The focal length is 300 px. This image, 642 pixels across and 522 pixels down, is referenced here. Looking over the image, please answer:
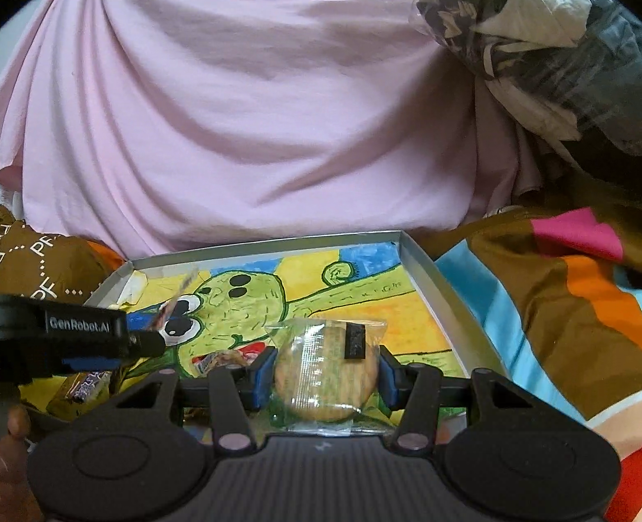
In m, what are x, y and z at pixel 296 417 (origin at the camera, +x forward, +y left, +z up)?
(0.108, 0.010, -0.061)

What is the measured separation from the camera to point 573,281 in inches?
7.00

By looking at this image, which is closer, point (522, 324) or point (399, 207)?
point (522, 324)

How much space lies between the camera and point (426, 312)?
0.795 ft

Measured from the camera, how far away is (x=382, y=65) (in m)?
0.37

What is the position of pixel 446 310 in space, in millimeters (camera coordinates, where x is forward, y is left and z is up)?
(217, -96, -37)

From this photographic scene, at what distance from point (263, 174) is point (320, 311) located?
0.19 m

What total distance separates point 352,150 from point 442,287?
219 millimetres

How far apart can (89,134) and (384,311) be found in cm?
46.0

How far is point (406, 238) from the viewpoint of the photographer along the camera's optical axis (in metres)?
0.32

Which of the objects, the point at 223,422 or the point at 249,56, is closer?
the point at 223,422

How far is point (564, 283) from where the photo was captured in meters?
0.18

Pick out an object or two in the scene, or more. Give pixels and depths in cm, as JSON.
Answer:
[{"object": "cracker packet", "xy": [326, 364], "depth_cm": 11.7}]

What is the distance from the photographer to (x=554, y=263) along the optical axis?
189 mm

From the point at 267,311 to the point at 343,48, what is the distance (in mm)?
377

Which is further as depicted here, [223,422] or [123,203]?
[123,203]

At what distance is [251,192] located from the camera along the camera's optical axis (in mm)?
359

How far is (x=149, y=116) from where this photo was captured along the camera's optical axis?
0.36 metres
